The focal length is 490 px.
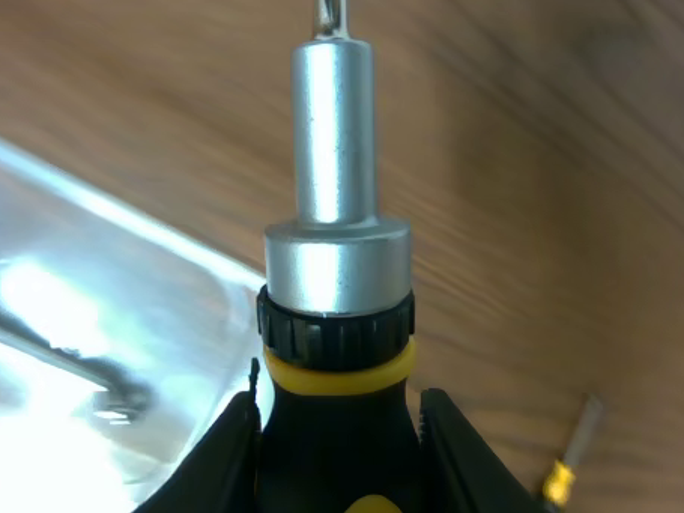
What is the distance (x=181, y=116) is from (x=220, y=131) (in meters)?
0.02

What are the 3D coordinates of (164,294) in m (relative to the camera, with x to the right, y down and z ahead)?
(-0.103, 0.022, 0.280)

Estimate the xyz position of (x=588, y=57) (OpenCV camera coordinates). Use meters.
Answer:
(0.156, -0.126, 0.309)

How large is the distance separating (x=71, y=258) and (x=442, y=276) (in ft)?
0.72

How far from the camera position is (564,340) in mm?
324

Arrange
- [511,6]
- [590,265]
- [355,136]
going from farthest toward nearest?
1. [590,265]
2. [511,6]
3. [355,136]

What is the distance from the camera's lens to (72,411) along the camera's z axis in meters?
0.28

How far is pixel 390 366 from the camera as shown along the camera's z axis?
0.233ft

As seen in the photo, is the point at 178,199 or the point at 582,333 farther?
the point at 582,333

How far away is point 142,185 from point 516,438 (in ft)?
0.93

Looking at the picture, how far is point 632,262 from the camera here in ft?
1.07

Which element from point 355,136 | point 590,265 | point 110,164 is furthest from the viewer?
point 590,265

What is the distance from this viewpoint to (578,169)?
0.32 metres

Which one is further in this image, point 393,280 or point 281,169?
point 281,169

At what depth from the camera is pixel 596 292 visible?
0.33 meters

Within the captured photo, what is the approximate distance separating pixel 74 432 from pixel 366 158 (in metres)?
0.29

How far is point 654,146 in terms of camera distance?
0.32 m

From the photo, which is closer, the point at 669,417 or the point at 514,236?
the point at 514,236

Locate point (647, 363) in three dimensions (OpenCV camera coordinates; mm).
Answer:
(208, 73, 335)

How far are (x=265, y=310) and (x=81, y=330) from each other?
0.25 metres

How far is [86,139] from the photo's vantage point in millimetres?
267

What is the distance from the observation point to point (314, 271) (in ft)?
0.21

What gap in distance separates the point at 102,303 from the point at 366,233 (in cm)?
25.3
